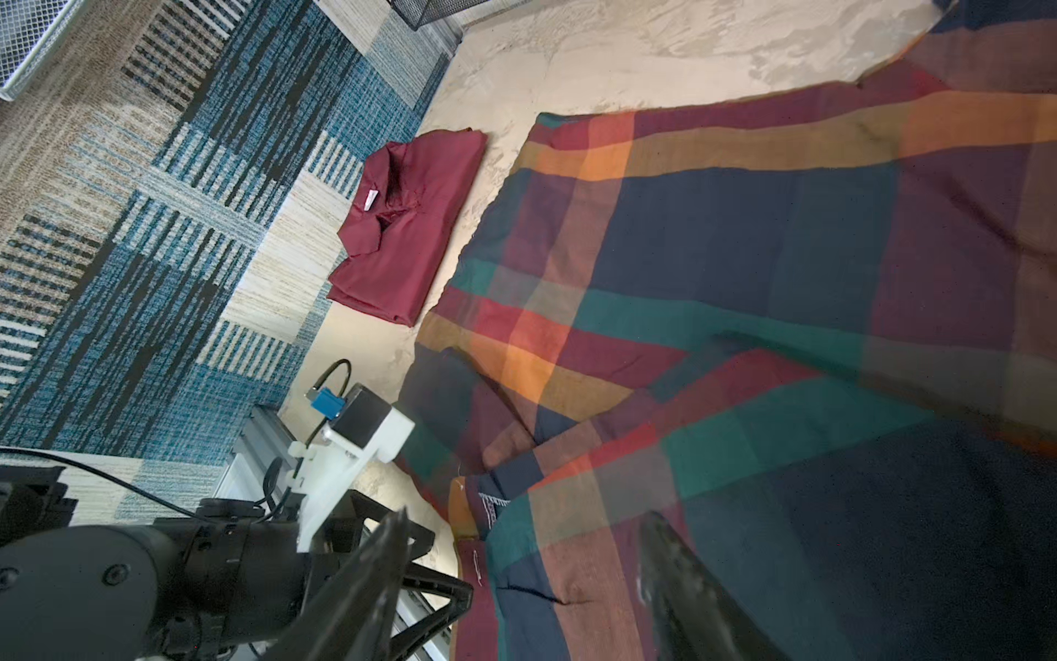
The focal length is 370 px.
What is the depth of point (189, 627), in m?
0.182
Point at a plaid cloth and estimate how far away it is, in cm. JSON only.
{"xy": [743, 283], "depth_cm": 25.5}
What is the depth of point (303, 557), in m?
0.215
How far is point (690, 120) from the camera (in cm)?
31.9
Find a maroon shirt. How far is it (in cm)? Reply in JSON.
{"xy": [394, 232], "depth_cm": 50.2}
